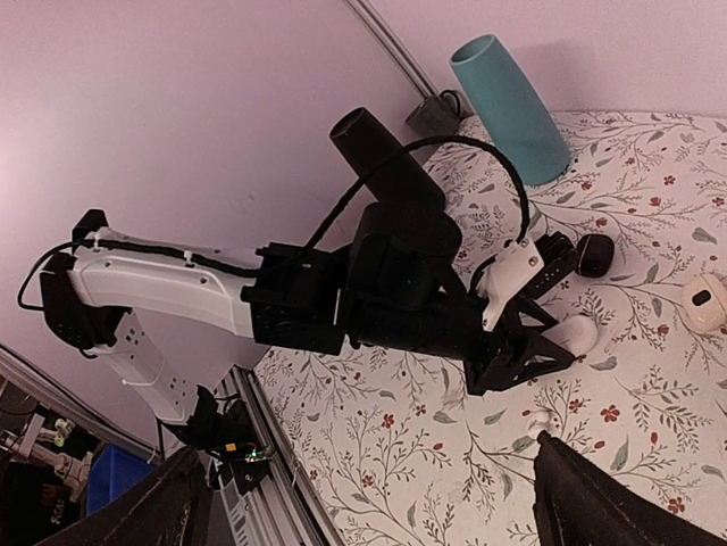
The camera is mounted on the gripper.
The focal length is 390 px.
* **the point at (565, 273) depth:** 27.1 cm
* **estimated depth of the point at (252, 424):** 60.7 cm
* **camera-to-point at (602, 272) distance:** 35.6 cm
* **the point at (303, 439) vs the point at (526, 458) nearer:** The point at (526, 458)
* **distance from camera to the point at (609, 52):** 41.5 cm
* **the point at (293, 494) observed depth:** 45.6 cm
